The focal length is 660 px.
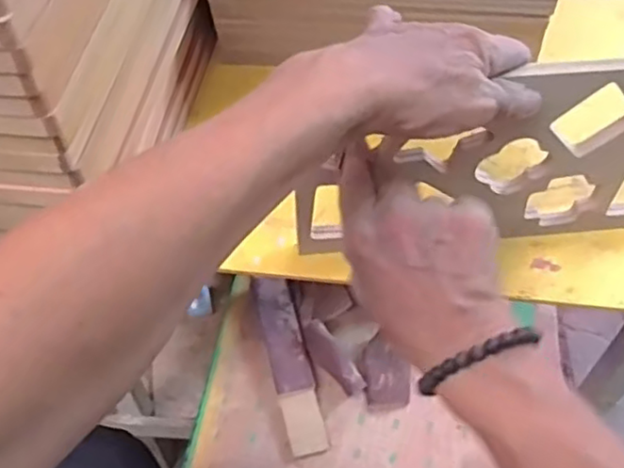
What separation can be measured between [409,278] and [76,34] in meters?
0.222

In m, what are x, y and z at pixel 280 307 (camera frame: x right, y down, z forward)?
(-0.040, 0.094, 0.861)

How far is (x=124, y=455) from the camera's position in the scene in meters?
0.486

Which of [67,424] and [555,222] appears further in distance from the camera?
[555,222]

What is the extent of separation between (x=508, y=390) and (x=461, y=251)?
0.248 feet

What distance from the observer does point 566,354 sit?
1.065m

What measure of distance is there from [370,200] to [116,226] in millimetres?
181

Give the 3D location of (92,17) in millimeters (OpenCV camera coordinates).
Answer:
(-123, -123, 370)

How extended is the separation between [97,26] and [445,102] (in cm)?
20.5

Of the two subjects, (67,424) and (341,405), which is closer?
(67,424)

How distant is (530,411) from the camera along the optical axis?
0.327 metres

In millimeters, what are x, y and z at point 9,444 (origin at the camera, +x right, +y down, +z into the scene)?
(-98, 68, 220)

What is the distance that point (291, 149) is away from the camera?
28.4 centimetres

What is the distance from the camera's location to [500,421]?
335mm

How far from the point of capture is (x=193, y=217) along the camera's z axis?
0.838ft

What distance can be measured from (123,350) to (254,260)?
25.5cm

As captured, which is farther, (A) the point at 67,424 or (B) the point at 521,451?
(B) the point at 521,451

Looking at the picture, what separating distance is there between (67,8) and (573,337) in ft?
3.184

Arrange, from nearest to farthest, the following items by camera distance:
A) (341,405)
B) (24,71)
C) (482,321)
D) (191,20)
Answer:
1. (24,71)
2. (482,321)
3. (191,20)
4. (341,405)

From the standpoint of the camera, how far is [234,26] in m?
0.598

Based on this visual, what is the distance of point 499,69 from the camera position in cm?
36.6

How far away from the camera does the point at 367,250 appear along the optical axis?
36.5 centimetres

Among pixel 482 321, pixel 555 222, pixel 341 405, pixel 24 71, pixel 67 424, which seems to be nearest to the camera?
pixel 67 424
